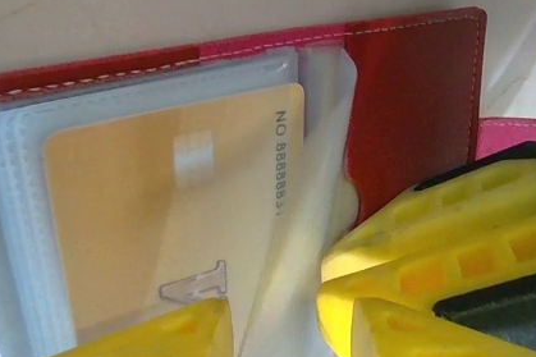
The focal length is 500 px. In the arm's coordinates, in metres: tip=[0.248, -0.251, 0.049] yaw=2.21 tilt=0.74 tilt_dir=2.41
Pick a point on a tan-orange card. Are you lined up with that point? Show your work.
Tan-orange card: pixel (141, 201)
Going straight down, the gripper lands at: (224, 274)
Offset right in the picture ≈ -0.018 m
Offset up in the picture ≈ 0.023 m
Picture right, in the arm's axes = (cos(yaw), sin(yaw)) = (cos(2.21), sin(2.21)) = (-0.597, 0.803)
Picture up, in the arm's axes = (-sin(yaw), cos(yaw)) = (-0.803, -0.597)
Move = offset right × picture right + offset up × picture up = -0.018 × (-0.597, 0.803) + 0.023 × (-0.803, -0.597) = (-0.008, -0.028) m
Goal = tip + move = (0.248, -0.251) + (-0.008, -0.028) = (0.240, -0.279) m
Length of the move = √((-0.008)² + (-0.028)²) = 0.029 m
Lined up (within 0.02 m)? 0.029 ≥ 0.02, so no
